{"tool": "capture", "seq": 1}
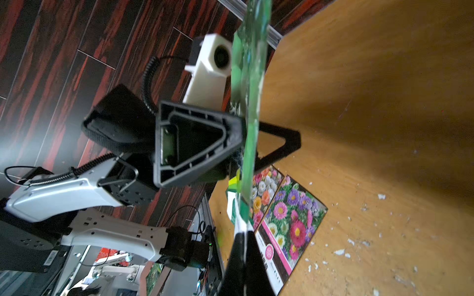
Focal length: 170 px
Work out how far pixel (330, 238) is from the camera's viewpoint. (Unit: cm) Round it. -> 22 cm
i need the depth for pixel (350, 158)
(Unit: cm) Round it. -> 24 cm
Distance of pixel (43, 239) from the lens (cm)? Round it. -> 31 cm
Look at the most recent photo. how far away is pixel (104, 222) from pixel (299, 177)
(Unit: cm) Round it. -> 43 cm
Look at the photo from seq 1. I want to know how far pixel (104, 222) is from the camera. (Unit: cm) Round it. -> 37 cm
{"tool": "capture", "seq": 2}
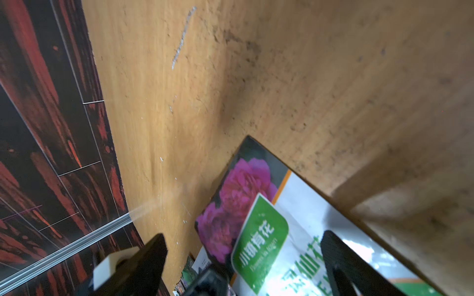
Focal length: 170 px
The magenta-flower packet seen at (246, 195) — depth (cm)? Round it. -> 14 cm
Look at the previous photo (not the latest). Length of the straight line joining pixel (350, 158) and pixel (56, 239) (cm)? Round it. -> 55 cm
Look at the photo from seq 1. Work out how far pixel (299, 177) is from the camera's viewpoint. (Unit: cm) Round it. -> 32 cm
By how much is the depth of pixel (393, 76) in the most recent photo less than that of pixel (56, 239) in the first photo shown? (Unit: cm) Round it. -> 26 cm
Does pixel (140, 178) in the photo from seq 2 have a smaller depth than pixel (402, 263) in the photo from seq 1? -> Nope
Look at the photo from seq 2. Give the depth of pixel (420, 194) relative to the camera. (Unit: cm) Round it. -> 7 cm
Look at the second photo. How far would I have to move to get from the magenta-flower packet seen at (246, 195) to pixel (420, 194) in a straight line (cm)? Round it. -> 10 cm
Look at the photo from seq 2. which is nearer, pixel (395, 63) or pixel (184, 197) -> Pixel (395, 63)
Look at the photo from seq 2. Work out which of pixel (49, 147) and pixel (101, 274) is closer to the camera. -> Pixel (101, 274)
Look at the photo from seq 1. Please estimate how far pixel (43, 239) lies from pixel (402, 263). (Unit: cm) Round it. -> 55 cm
